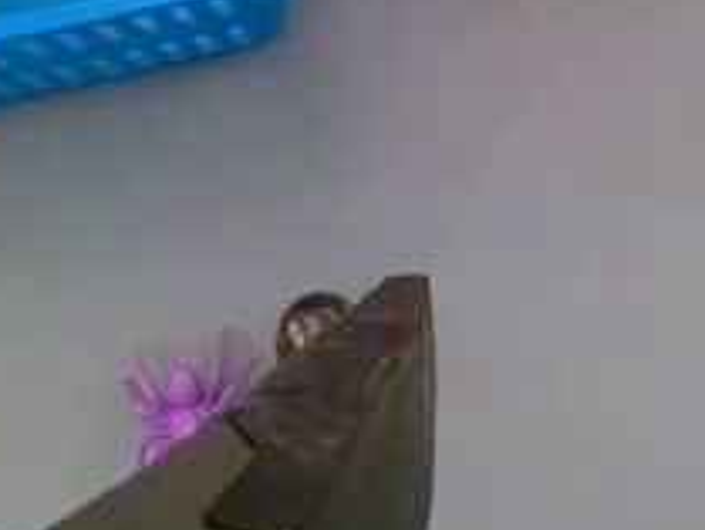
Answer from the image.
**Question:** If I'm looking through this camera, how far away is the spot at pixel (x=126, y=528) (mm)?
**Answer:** 65

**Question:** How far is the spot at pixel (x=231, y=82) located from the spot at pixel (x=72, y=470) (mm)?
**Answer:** 85

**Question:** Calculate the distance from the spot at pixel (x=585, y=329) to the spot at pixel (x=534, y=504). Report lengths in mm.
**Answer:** 36

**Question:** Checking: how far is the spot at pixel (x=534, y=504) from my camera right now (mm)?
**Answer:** 219

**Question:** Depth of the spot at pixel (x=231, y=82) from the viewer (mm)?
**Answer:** 241

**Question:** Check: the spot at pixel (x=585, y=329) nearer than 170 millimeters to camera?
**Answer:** Nope

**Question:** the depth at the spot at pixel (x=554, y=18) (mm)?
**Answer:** 238

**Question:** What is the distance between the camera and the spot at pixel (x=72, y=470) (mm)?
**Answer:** 227

